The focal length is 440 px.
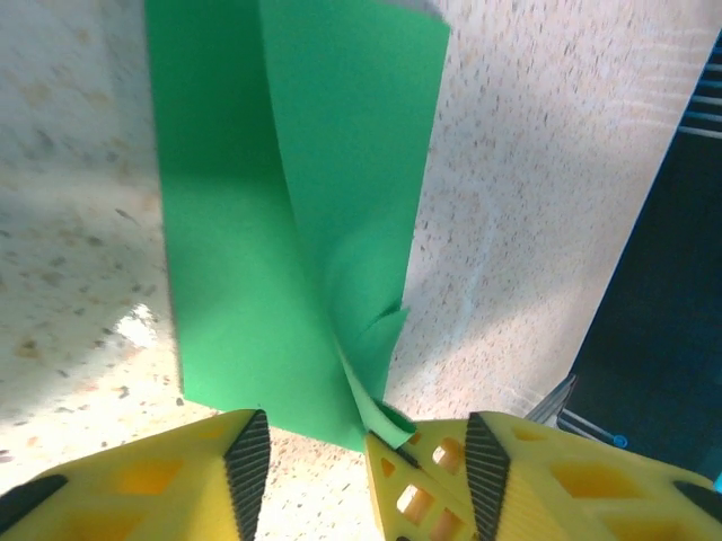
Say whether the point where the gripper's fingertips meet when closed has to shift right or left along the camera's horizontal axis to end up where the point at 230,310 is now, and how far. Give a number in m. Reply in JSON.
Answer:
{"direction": "left", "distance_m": 0.036}

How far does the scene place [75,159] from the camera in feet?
0.26

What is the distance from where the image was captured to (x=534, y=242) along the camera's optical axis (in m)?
0.28

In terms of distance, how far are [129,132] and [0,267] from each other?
0.03 metres

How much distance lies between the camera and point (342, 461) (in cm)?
20.3

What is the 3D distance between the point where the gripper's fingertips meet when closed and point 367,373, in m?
0.09

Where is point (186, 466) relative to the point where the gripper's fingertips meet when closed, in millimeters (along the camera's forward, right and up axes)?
(-26, -28, 4)

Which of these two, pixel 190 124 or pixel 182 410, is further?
pixel 182 410

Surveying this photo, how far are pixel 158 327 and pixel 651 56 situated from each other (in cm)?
37.8

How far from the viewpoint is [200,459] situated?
0.221 ft

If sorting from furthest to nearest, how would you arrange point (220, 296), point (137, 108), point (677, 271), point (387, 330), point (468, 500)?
point (677, 271) > point (387, 330) > point (468, 500) > point (220, 296) > point (137, 108)

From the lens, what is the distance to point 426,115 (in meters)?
0.15

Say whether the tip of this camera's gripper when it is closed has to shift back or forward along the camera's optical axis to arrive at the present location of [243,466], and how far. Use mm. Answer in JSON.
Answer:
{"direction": "back", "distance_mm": 17}

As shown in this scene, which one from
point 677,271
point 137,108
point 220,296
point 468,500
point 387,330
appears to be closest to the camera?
point 137,108

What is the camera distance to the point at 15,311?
3.20 inches

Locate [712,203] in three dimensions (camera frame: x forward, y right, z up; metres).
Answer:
(0.544, 0.440, 0.083)

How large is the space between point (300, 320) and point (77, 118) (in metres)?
0.08

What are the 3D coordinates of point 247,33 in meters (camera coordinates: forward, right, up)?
(0.092, -0.024, 0.050)

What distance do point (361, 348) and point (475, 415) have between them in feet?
0.29

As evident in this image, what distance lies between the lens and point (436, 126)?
0.511 ft

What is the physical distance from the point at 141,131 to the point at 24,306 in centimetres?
4.0

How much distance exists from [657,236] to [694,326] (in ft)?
0.41

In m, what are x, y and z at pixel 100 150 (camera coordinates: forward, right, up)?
(0.081, -0.049, 0.022)

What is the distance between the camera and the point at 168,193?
0.09 metres

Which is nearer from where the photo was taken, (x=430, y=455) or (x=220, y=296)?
(x=220, y=296)

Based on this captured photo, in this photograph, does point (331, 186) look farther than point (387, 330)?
No

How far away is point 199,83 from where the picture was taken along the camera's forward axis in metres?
0.09
